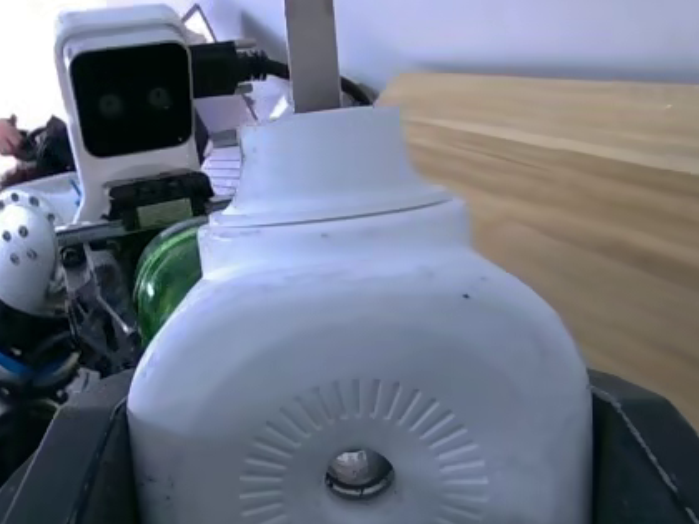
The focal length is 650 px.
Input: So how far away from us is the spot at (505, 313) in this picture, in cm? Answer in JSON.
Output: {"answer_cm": 7.6}
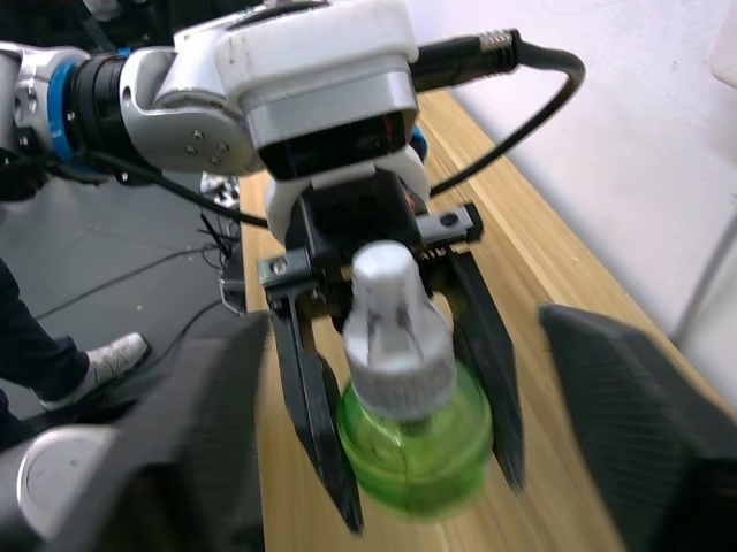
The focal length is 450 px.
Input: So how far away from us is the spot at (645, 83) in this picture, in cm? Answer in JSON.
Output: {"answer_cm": 26.7}
